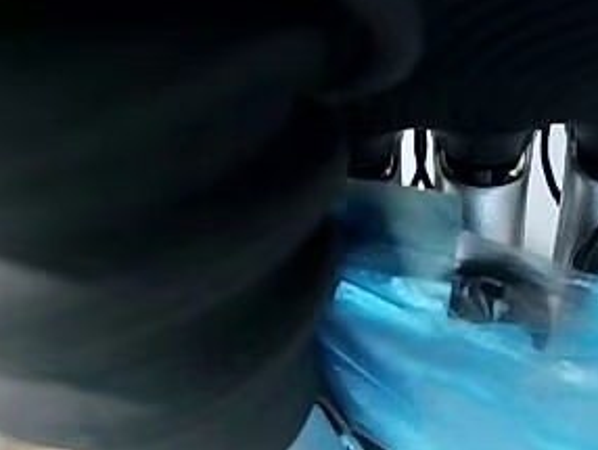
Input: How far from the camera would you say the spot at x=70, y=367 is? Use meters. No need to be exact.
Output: It's roughly 0.07 m from the lens.
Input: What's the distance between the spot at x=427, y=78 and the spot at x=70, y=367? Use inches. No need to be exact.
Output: Roughly 2 in.
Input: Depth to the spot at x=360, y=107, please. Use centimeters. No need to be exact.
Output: Looks like 7 cm.
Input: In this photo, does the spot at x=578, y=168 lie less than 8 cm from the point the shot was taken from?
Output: nope
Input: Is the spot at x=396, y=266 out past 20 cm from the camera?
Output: nope
